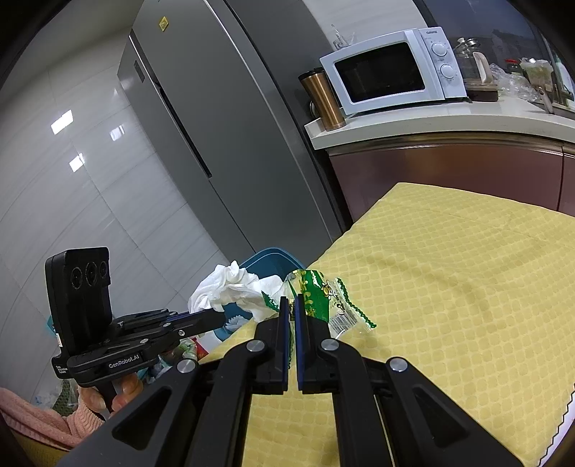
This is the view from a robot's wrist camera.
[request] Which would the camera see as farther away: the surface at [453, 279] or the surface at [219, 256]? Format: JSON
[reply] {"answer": "surface at [219, 256]"}
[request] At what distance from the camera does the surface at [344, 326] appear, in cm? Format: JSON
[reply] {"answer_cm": 14.9}
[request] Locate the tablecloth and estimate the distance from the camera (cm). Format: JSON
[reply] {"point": [467, 273], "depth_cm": 17.2}
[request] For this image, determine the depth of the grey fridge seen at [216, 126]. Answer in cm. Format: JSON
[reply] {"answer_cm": 66.2}
